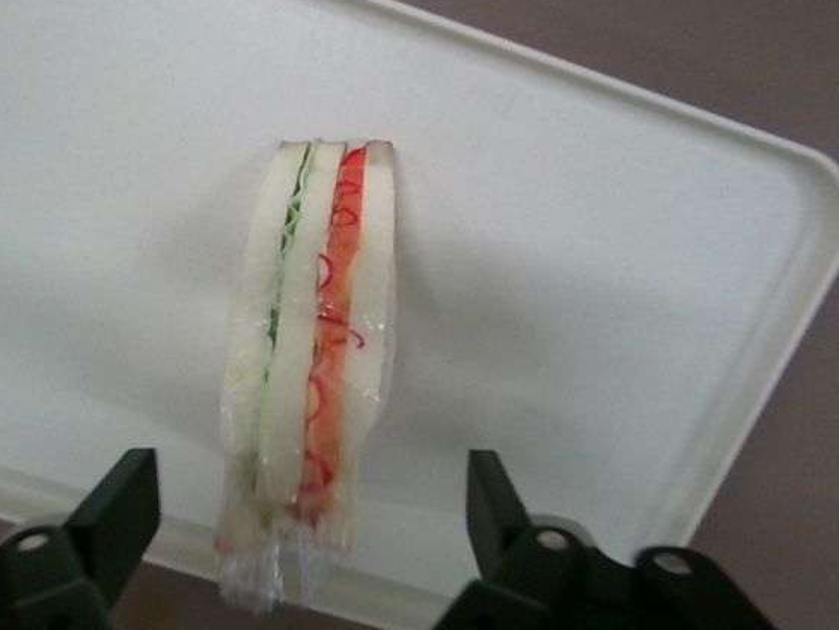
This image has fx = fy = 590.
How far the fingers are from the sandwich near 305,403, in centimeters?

Approximately 1.8 cm.

